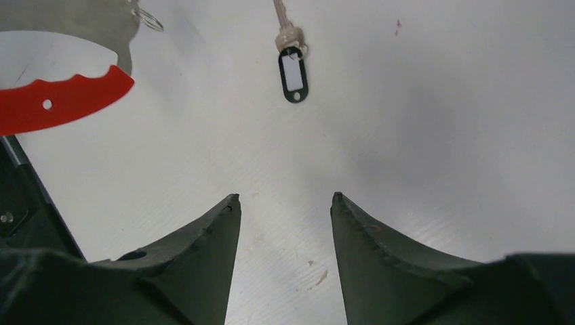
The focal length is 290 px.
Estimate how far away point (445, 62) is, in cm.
21.8
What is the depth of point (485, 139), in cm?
21.1
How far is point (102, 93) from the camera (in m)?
0.212
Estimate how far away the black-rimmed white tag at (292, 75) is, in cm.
24.9
